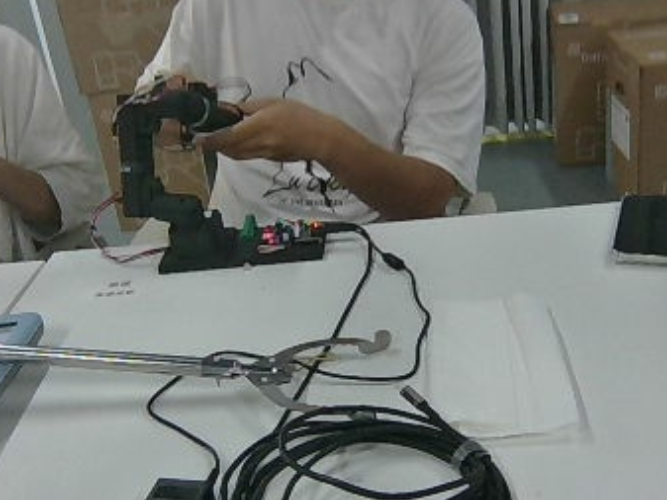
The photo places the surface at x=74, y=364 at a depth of 871 mm.
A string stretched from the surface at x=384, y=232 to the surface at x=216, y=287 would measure 215 mm.
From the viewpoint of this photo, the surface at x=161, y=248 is 1156 mm away.
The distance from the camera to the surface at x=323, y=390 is 831 mm.
